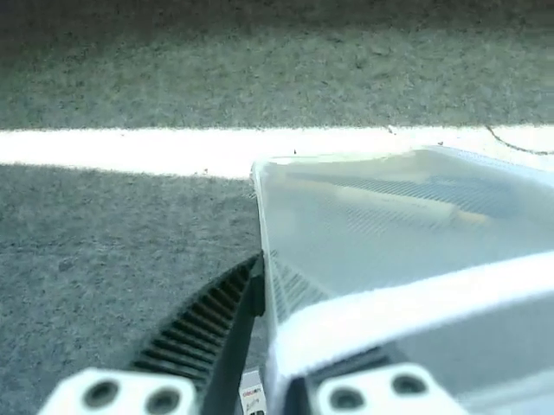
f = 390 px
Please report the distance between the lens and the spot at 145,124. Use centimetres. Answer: Roughly 31.6 centimetres.
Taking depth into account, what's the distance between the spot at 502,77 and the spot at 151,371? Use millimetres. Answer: My estimate is 362 millimetres.
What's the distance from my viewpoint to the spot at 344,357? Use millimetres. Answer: Approximately 85 millimetres.
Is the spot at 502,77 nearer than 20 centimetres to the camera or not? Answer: No
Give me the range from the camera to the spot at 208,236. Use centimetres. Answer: It's 28.9 centimetres away.
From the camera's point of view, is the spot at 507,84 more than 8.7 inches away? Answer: Yes
